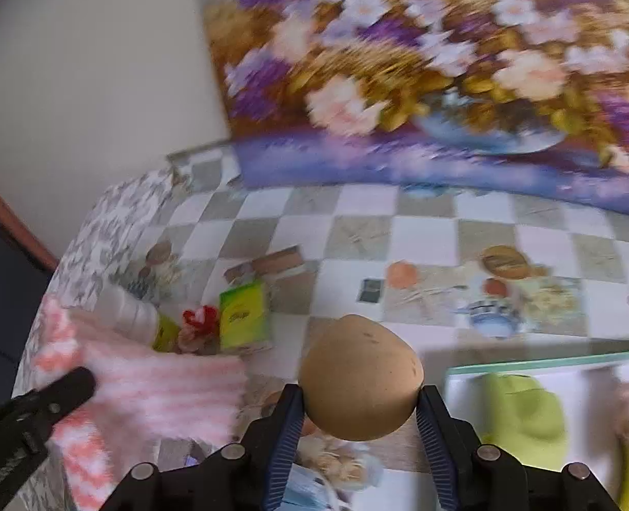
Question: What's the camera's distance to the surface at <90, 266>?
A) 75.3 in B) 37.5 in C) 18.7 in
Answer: C)

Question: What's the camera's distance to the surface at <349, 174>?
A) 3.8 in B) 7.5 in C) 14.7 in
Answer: C)

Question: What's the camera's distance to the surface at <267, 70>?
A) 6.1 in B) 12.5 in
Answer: B)

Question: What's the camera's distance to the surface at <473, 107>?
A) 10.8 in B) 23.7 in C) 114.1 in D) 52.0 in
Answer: A)

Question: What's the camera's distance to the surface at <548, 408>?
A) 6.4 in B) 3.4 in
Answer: A)

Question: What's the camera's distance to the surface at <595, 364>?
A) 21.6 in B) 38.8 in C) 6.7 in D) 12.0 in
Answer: C)

